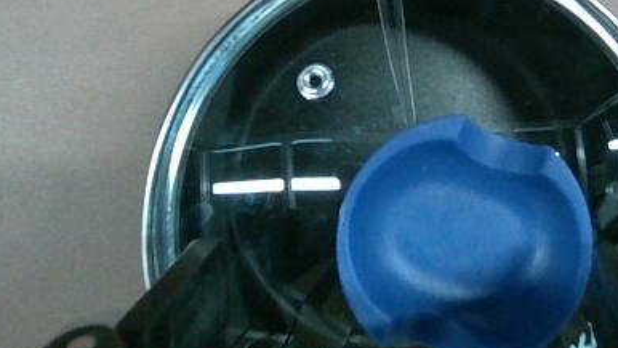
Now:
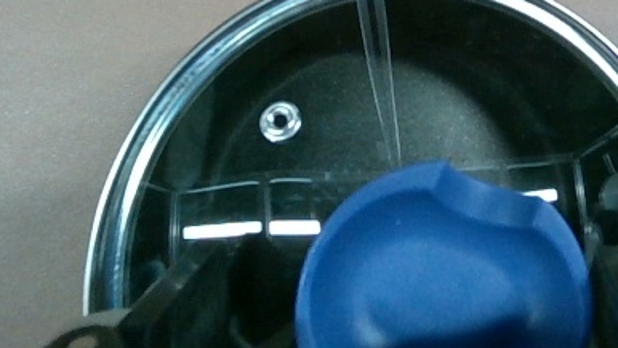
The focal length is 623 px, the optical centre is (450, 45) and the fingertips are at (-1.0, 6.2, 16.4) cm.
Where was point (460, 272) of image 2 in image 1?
[477, 213]
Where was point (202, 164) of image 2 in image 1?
[227, 127]
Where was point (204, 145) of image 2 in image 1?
[228, 110]
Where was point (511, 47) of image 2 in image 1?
[520, 19]
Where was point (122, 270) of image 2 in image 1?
[173, 212]
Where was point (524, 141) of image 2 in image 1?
[528, 108]
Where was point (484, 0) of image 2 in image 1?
out of view
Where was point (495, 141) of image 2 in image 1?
[501, 108]
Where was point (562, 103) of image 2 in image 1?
[566, 72]
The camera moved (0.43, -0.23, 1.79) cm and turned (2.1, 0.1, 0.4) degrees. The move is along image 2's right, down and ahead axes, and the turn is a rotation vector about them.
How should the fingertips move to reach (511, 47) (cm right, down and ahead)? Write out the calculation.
In image 1: (520, 19)
Lens distortion: small
Corrected for the turn = (520, 19) rotated by (-2.1, -0.1, -0.4) degrees = (519, 41)
Shift in x = 519 - 511 = 8 px, too small to triangulate
Depth: about 21.9 cm
Right of the camera = (x - centre x) * depth / focal length = (511 - 450) * 21.9 / 623 = 2.1 cm
Down from the camera = (y - centre y) * depth / focal length = (47 - 45) * 21.9 / 623 = 0.1 cm
Offset = (right, down, depth) - fingertips = (2.1, 0.1, 21.9) - (-1.0, 6.2, 16.4) = (3.1, -6.1, 5.5) cm
Would the fingertips close on that exact spot? no
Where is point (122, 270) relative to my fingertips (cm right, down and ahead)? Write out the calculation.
In image 1: (173, 212)
Lens distortion: small
Corrected for the turn = (173, 212) rotated by (-2.1, -0.1, -0.4) degrees = (170, 239)
Shift in x = 170 - 122 = 48 px
Pixels from centre = 170 - 450 = -280 px
Depth = (focal length * move right - pixels from centre * move ahead) / shift = (623 * 0.43 - (-280) * 1.79) / 48 = (267.89 - (-501.2)) / 48 = 769.09 / 48 = 16.0 cm
Right of the camera = (x - centre x) * depth / focal length = (122 - 450) * 16.0 / 623 = -8.4 cm
Down from the camera = (y - centre y) * depth / focal length = (270 - 45) * 16.0 / 623 = 5.8 cm
Offset = (right, down, depth) - fingertips = (-8.4, 5.8, 16.0) - (-1.0, 6.2, 16.4) = (-7.4, -0.4, -0.4) cm
Would the fingertips close on that exact spot? no
